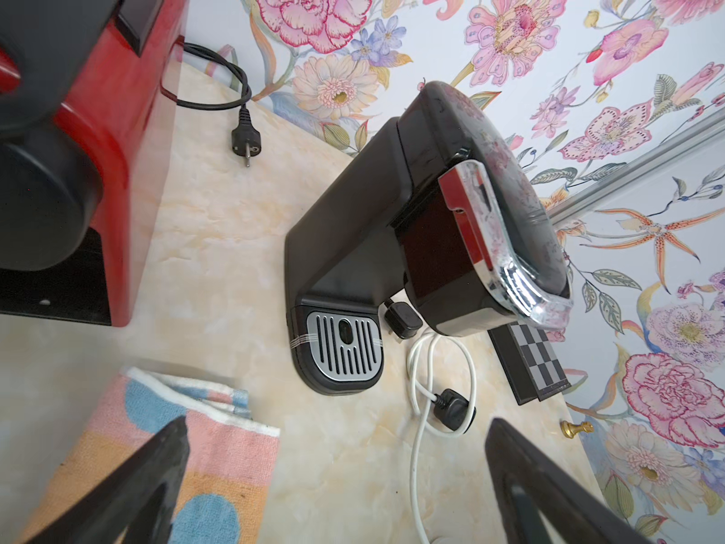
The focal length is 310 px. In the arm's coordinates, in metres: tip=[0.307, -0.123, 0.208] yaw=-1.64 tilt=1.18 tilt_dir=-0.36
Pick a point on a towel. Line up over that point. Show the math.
Towel: pixel (233, 444)
Spot straight below the gripper: (200, 470)
Gap right in the image ≈ 0.020 m
Gap up in the image ≈ 0.015 m
Image right, in the arm's axes = (cos(yaw), sin(yaw)) = (cos(-1.64), sin(-1.64)) = (-0.069, -0.998)
Image up, in the arm's axes = (-sin(yaw), cos(yaw)) = (0.998, -0.069)
Move = gap right × image right + gap up × image up = 0.020 × (-0.069, -0.998) + 0.015 × (0.998, -0.069) = (0.014, -0.021) m
New position = tip + move = (0.307, -0.123) + (0.014, -0.021) = (0.321, -0.144) m
Length of the move = √(0.014² + (-0.021)²) = 0.025 m
Lined up before moving (within 0.02 m)? 0.025 ≥ 0.02, so no
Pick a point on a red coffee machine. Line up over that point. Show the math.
Red coffee machine: pixel (42, 85)
Spot straight below the gripper: (200, 470)
Gap right in the image ≈ -0.108 m
Gap up in the image ≈ 0.078 m
Image right, in the arm's axes = (cos(yaw), sin(yaw)) = (cos(-1.64), sin(-1.64)) = (-0.069, -0.998)
Image up, in the arm's axes = (-sin(yaw), cos(yaw)) = (0.998, -0.069)
Move = gap right × image right + gap up × image up = -0.108 × (-0.069, -0.998) + 0.078 × (0.998, -0.069) = (0.085, 0.102) m
New position = tip + move = (0.307, -0.123) + (0.085, 0.102) = (0.392, -0.021) m
Length of the move = √(0.085² + 0.102²) = 0.133 m
Lined up before moving (within 0.02 m)? 0.133 ≥ 0.02, so no
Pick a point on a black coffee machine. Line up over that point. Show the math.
Black coffee machine: pixel (429, 220)
Spot straight below the gripper: (200, 470)
Gap right in the image ≈ 0.085 m
Gap up in the image ≈ 0.138 m
Image right, in the arm's axes = (cos(yaw), sin(yaw)) = (cos(-1.64), sin(-1.64)) = (-0.069, -0.998)
Image up, in the arm's axes = (-sin(yaw), cos(yaw)) = (0.998, -0.069)
Move = gap right × image right + gap up × image up = 0.085 × (-0.069, -0.998) + 0.138 × (0.998, -0.069) = (0.132, -0.094) m
New position = tip + move = (0.307, -0.123) + (0.132, -0.094) = (0.439, -0.217) m
Length of the move = √(0.132² + (-0.094)²) = 0.162 m
Lined up before moving (within 0.02 m)? 0.162 ≥ 0.02, so no
